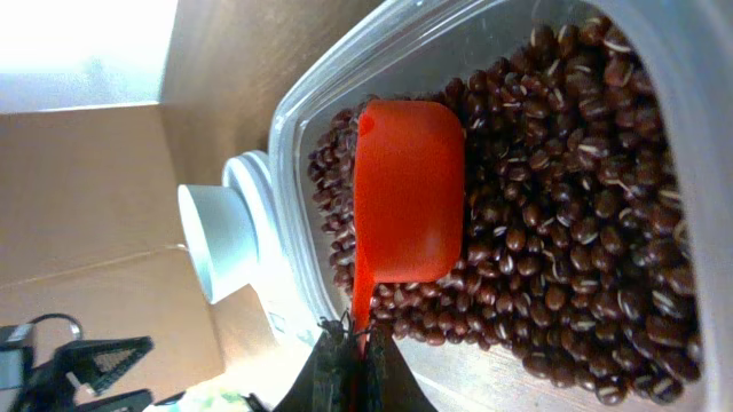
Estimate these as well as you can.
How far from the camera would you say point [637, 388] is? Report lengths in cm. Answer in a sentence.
Seen from the camera, point [637, 388] lies at a depth of 8.1 cm.

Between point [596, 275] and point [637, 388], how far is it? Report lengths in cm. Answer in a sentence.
The actual distance between point [637, 388] and point [596, 275] is close to 2.5 cm.

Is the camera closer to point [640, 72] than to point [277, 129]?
yes

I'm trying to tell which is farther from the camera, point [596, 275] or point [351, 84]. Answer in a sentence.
Comparing point [351, 84] and point [596, 275], the more distant object is point [351, 84].

